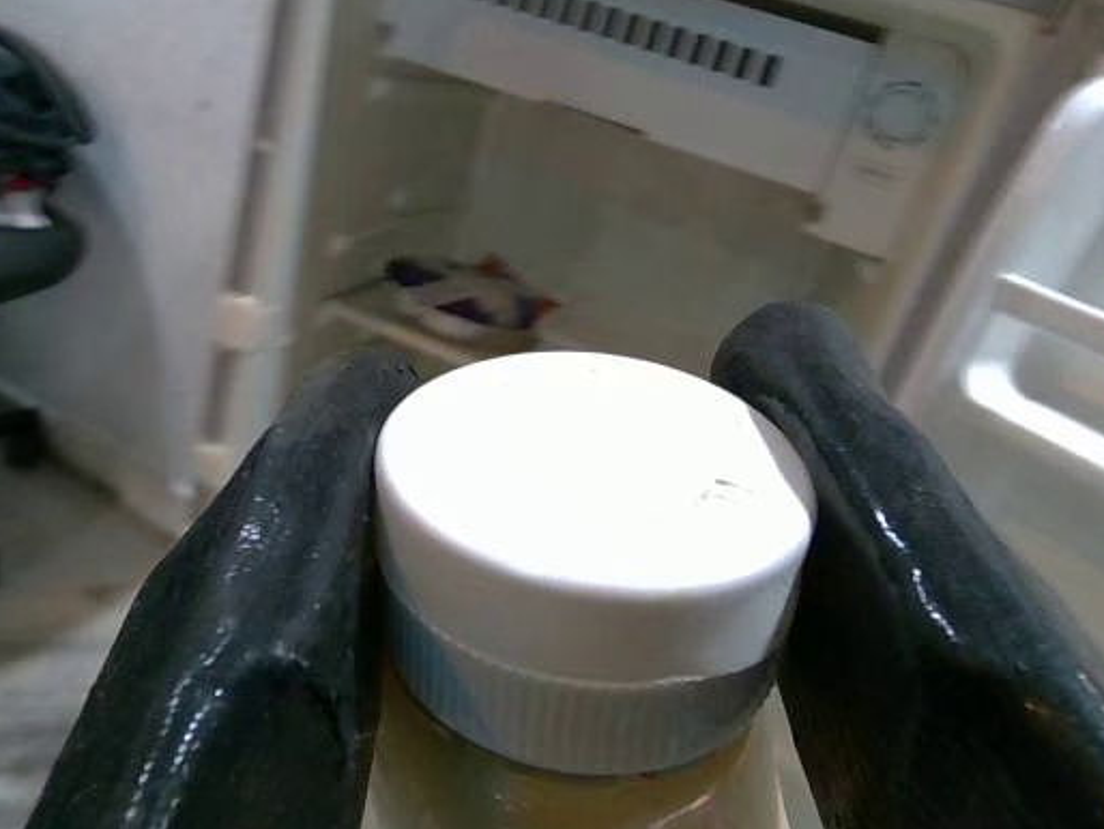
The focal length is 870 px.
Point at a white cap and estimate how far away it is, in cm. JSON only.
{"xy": [598, 514], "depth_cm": 6.4}
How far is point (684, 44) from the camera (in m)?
0.56
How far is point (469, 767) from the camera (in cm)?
6.9
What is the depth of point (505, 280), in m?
0.77
